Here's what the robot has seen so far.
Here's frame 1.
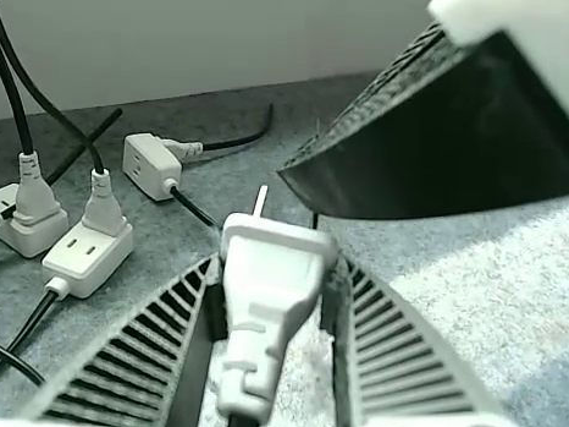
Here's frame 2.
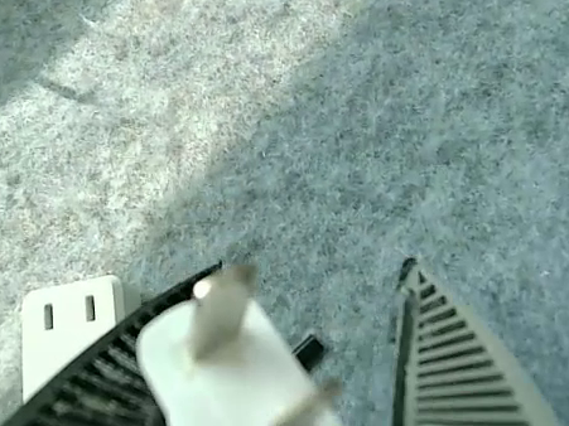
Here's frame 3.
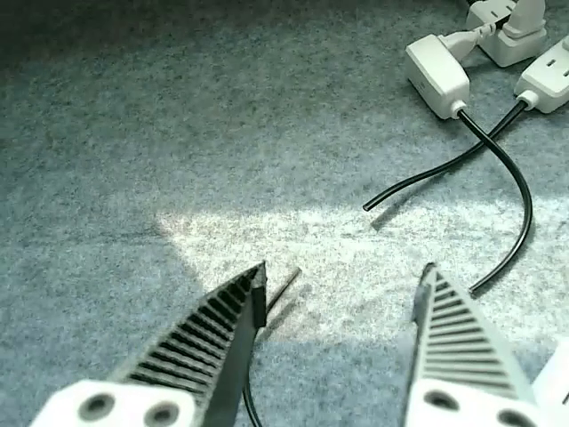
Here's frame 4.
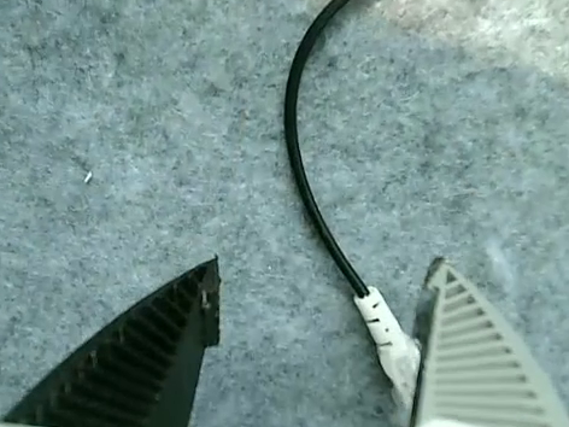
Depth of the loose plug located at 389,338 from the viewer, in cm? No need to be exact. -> 15 cm
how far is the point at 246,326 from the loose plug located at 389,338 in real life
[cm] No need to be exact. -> 4 cm
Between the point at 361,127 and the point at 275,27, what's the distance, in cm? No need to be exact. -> 3 cm
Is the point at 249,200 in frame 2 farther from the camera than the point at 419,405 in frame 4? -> yes
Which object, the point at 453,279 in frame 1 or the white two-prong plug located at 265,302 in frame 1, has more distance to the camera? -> the point at 453,279 in frame 1
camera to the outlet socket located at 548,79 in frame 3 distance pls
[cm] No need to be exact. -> 25 cm
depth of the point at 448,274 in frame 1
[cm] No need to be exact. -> 38 cm
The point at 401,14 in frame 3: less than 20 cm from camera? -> no
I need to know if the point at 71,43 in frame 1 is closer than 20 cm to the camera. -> no
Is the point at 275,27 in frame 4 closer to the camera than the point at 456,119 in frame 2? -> yes
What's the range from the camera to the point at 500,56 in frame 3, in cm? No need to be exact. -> 27 cm
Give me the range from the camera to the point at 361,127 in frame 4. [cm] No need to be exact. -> 14 cm
